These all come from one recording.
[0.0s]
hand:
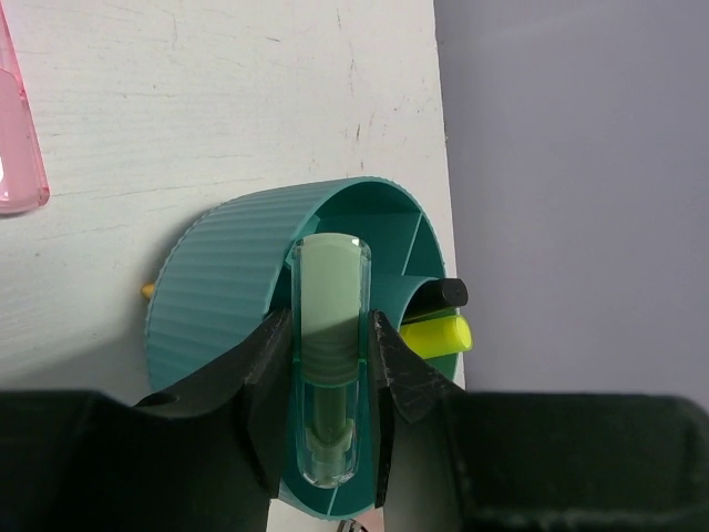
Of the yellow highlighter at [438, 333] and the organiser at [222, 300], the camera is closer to the organiser.
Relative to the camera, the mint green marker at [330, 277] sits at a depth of 13.6cm.
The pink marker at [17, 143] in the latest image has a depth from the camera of 16.0cm.
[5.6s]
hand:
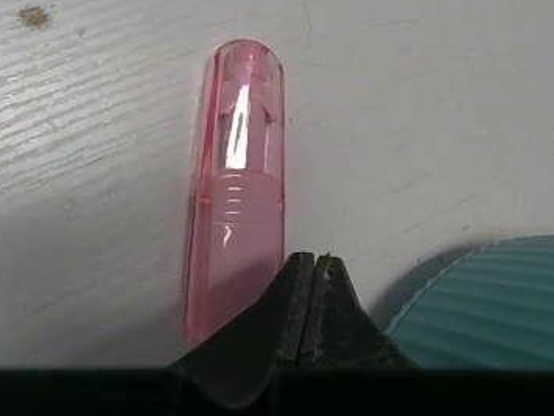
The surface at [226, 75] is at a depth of 17.4cm.
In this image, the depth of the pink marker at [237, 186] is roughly 17.2cm.
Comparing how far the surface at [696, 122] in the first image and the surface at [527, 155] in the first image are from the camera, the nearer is the surface at [696, 122] in the first image.
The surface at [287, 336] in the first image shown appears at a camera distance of 12.9cm.
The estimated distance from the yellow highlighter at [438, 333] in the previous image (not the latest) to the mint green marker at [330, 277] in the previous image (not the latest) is 6.6cm.
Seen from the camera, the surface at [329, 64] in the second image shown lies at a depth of 19.0cm.
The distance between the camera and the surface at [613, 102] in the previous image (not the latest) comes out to 42.3cm.
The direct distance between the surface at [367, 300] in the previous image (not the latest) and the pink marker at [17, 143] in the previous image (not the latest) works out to 14.2cm.
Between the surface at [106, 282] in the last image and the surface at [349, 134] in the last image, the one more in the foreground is the surface at [106, 282] in the last image.
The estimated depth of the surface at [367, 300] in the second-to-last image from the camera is 14.2cm.
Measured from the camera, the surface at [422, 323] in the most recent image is 16.1cm away.
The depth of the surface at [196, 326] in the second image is 17.1cm.
